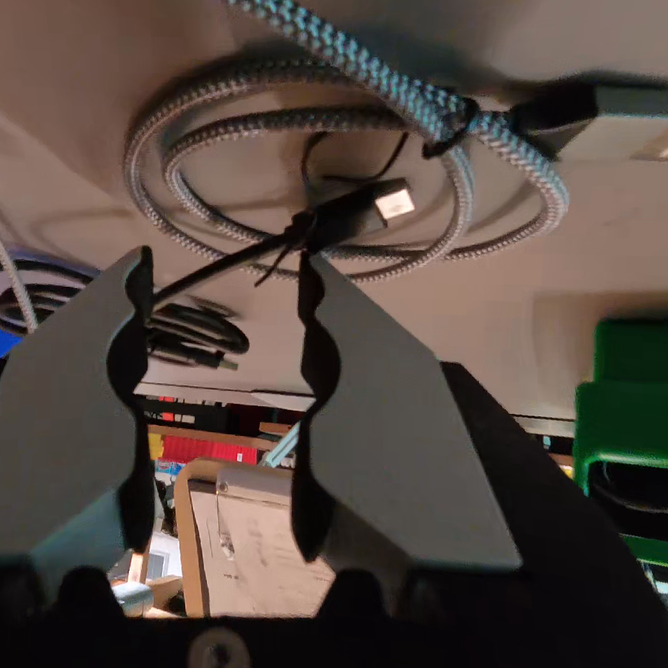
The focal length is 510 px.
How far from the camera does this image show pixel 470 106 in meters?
0.087

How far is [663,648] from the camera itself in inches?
2.59

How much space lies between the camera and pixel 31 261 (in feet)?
0.612

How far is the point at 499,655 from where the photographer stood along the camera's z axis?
0.061 metres

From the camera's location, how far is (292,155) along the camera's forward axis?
0.372 feet

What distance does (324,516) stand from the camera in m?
0.073

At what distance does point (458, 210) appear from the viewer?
113 mm

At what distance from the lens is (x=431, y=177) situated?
122 millimetres

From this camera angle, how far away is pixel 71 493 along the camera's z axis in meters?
0.064
